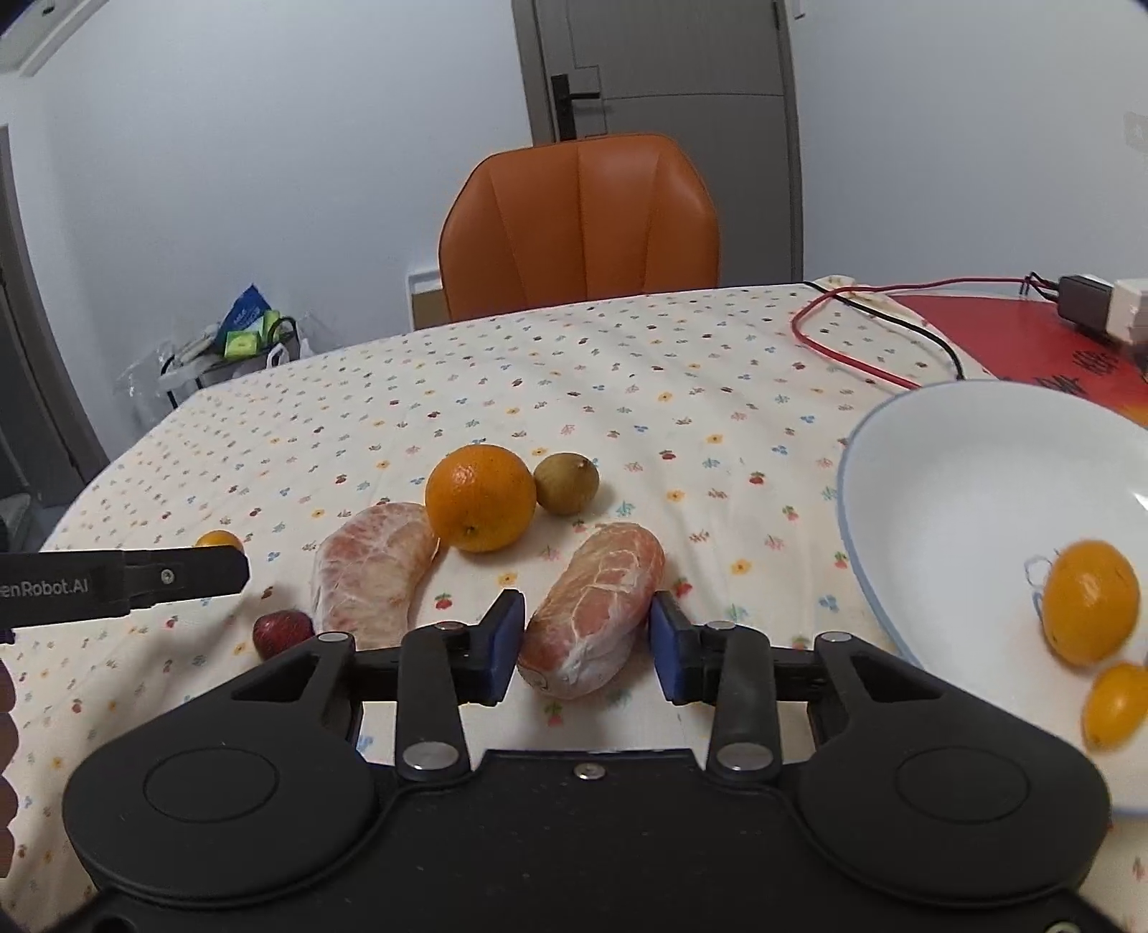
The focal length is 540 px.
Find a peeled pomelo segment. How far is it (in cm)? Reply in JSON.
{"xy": [591, 607], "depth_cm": 13.2}
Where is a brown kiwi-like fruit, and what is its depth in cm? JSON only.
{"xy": [566, 483], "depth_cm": 21.5}
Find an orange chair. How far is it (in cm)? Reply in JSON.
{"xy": [580, 228], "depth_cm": 89.2}
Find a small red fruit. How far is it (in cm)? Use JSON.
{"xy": [282, 632], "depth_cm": 16.3}
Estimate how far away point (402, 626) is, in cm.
17.8
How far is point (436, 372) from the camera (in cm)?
37.7
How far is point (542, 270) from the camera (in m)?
0.915
